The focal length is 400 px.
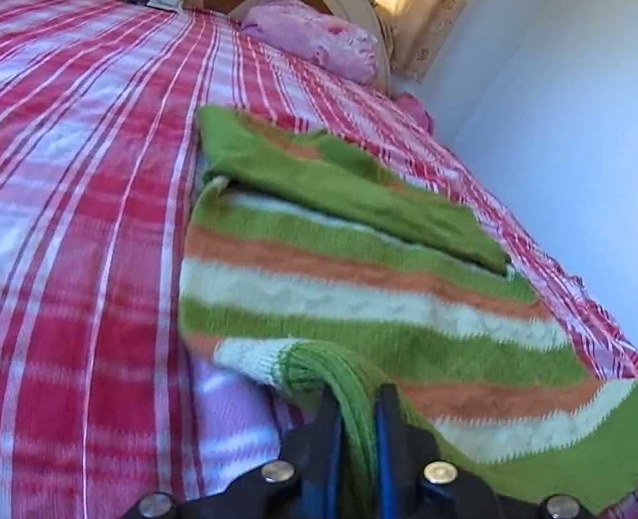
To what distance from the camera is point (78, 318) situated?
0.176 meters

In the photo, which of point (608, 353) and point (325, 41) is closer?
point (608, 353)

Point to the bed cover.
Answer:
(12, 241)

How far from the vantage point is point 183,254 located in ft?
0.824

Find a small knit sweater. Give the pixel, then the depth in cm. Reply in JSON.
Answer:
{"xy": [371, 305], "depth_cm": 27.4}

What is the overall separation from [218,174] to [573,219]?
5.591 ft

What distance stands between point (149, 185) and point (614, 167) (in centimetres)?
177.4

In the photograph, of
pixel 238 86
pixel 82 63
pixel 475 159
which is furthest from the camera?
pixel 475 159

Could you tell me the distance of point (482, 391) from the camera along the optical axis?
0.252 meters

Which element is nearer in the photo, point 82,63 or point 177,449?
point 177,449

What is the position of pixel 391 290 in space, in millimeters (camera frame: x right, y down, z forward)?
(55, 24, 298)

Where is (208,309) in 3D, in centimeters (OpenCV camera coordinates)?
(-6.3, 2.7, 21.7)

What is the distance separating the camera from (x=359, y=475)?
0.302 ft

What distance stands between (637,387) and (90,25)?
110.9 centimetres

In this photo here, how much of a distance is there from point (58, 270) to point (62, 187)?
0.089 metres

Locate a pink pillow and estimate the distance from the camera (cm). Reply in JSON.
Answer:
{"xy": [314, 33], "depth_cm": 133.2}

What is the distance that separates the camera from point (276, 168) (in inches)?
14.33

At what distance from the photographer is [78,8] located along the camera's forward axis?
2.510ft

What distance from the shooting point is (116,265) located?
216 mm

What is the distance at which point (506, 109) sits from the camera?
6.405 ft
